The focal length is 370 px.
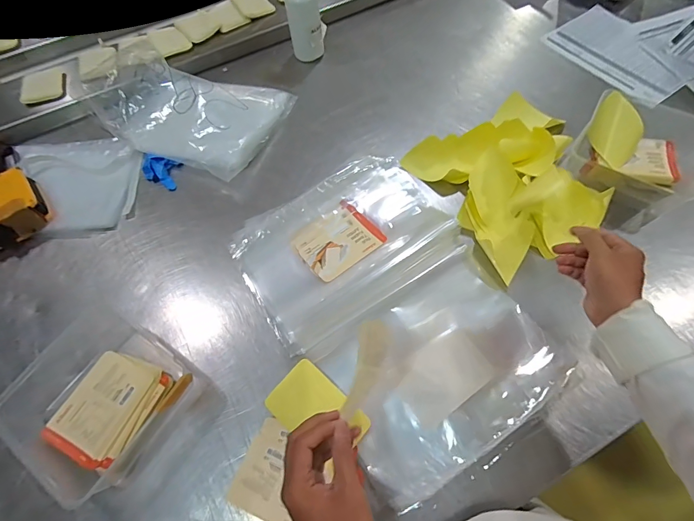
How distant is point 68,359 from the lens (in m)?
0.584

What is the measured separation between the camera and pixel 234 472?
0.477 m

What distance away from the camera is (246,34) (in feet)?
2.923

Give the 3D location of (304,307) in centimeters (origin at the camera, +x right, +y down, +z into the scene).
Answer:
(-6.6, 7.3, 57.1)

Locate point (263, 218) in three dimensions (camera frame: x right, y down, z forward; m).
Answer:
(-0.146, -0.074, 0.639)

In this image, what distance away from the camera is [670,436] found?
33.3cm

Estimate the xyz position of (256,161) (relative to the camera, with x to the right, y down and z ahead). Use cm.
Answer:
(-18.1, -19.7, 72.9)

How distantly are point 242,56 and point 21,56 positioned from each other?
1.714ft

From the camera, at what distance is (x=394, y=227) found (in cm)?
62.2

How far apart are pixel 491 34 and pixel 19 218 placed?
3.511 ft

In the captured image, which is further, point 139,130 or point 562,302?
point 139,130

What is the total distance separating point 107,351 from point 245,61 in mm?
724

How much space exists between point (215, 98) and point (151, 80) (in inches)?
4.93

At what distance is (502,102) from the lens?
0.752 m

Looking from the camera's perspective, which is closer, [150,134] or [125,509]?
[125,509]

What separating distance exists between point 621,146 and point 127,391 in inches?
35.51

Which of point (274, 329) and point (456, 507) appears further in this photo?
point (274, 329)

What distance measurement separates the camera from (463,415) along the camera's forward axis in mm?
487

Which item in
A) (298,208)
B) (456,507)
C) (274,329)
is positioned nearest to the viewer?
(456,507)

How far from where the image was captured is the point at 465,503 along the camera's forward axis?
1.456 ft

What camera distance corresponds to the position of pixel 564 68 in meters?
0.820

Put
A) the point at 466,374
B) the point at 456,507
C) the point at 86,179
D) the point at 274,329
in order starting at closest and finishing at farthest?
the point at 456,507 → the point at 466,374 → the point at 274,329 → the point at 86,179

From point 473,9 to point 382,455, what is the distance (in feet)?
3.397
